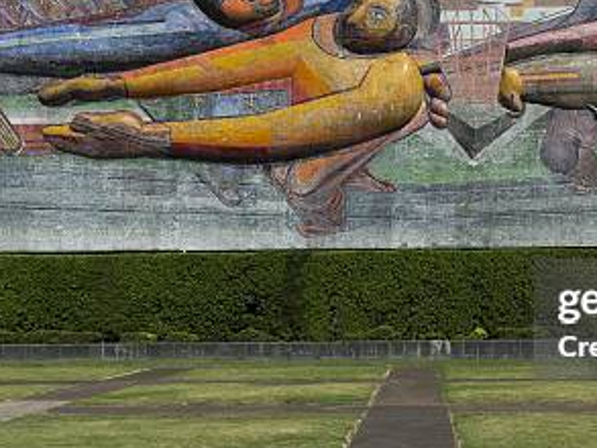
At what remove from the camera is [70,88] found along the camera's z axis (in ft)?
132

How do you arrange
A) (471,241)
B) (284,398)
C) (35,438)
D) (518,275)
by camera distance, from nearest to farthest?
1. (35,438)
2. (284,398)
3. (518,275)
4. (471,241)

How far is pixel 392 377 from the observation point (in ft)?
79.7

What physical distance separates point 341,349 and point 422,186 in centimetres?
909

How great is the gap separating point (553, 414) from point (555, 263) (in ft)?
61.7

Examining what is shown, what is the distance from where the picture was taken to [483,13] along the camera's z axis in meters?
39.2

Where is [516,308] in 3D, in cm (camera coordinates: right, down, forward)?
(644, 251, 3314)

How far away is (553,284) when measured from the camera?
33694mm

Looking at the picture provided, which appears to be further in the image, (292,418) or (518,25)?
(518,25)

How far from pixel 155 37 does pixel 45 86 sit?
4180 millimetres

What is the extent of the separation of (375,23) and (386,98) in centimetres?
267

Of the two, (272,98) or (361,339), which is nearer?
(361,339)

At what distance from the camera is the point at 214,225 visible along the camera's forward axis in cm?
4030

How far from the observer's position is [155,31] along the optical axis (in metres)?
40.3

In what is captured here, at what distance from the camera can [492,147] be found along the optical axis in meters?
39.0

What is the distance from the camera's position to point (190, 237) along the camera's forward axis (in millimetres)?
40369

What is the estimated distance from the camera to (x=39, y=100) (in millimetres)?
40646

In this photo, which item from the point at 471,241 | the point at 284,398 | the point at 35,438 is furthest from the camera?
the point at 471,241

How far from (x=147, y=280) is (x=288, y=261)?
4.28 m

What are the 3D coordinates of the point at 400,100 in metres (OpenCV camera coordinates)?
(3.52, -4.27, 39.13)

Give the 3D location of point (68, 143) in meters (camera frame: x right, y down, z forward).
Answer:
(-7.95, -2.80, 40.49)

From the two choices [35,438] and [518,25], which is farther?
[518,25]

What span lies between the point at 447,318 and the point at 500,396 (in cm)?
1470
